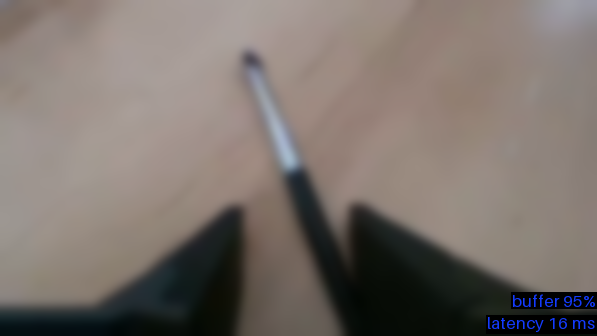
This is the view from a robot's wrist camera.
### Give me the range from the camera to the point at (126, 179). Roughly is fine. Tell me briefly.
11 cm.

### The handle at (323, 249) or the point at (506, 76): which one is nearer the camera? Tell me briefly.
Pretty sure it's the handle at (323, 249).

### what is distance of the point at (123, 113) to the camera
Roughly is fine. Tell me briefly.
Somewhere near 12 cm.

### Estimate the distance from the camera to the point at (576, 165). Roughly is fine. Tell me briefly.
Maybe 13 cm.

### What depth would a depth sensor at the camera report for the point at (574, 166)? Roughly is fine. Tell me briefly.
13 cm.

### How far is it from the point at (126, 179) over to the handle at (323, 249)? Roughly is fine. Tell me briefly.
I'd say 6 cm.

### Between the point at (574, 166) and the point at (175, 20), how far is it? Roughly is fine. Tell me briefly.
roughly 14 cm

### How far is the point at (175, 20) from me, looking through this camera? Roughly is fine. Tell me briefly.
Roughly 14 cm.

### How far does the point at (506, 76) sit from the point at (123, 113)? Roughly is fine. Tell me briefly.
About 12 cm.

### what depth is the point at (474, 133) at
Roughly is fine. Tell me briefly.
The point at (474, 133) sits about 13 cm away.

